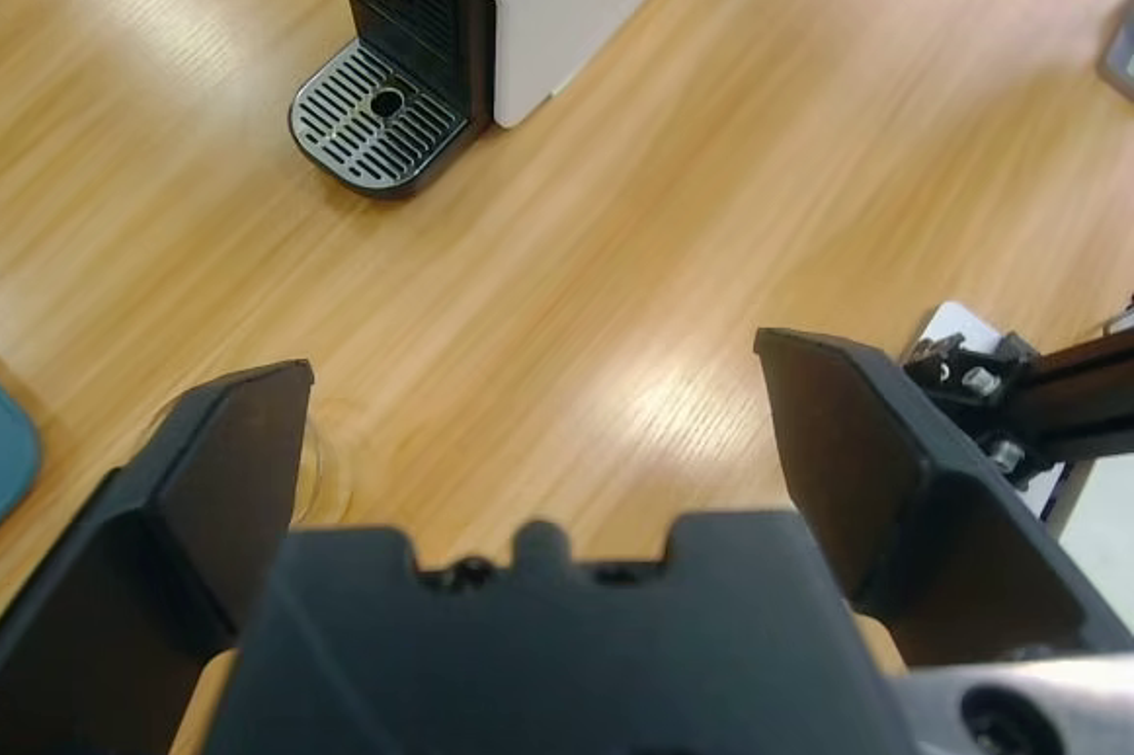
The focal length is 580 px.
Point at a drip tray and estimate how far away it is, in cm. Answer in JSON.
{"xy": [364, 121], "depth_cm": 32.2}
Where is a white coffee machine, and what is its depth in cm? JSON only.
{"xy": [485, 0], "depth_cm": 25.6}
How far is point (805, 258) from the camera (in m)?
0.355
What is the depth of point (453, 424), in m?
0.318
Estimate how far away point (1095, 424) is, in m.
0.257
